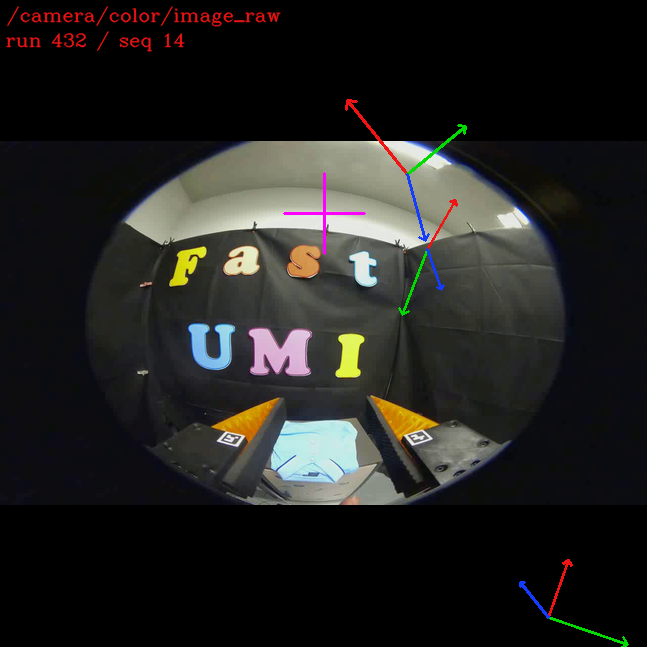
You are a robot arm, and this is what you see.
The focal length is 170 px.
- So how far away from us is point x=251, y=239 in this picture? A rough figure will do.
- About 849 millimeters
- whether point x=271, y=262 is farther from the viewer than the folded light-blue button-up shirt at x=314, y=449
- Yes
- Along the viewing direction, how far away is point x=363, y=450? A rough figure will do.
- About 379 millimeters
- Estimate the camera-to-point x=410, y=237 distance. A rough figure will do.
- About 1094 millimeters
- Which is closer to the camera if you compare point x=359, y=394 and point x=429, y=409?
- Point x=429, y=409
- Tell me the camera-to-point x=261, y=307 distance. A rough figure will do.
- About 867 millimeters
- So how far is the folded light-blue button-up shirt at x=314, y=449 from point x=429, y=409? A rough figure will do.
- About 663 millimeters
